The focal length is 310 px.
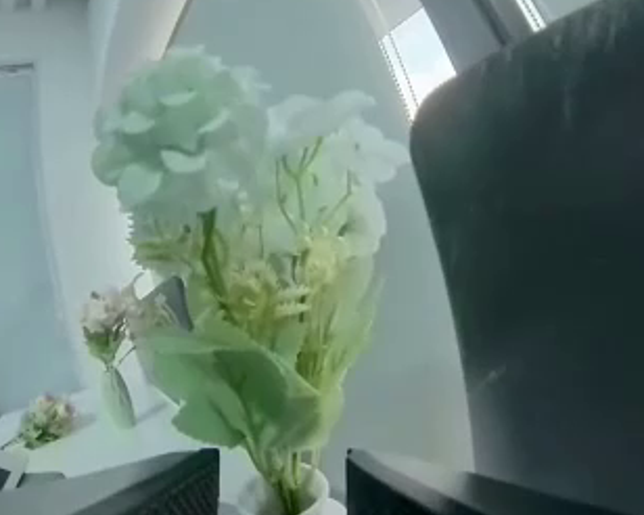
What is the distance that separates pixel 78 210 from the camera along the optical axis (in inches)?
43.46

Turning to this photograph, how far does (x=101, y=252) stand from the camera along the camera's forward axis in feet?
3.71

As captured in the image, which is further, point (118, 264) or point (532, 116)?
point (118, 264)

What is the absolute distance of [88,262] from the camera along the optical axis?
3.580 feet

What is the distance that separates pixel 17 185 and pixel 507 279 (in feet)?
5.36

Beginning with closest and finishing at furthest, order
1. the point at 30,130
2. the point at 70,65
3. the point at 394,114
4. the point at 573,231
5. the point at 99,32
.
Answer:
the point at 573,231 → the point at 394,114 → the point at 99,32 → the point at 30,130 → the point at 70,65

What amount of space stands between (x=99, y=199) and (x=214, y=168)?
142.0 centimetres

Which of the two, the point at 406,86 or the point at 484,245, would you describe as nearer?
the point at 484,245

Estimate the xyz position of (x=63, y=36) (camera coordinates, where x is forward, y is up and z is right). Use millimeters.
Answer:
(1154, 1182, -1257)

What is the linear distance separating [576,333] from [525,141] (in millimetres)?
56

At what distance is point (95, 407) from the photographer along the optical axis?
2.022 feet

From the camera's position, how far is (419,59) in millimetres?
374

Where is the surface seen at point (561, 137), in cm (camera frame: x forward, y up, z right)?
(7.5, 3.3, 6.4)

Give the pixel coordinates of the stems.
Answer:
[285,488]

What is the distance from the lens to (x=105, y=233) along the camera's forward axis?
1.15 meters

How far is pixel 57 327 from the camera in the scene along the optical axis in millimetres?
985

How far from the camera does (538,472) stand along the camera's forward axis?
0.09 m

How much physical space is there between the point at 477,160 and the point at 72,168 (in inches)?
61.12
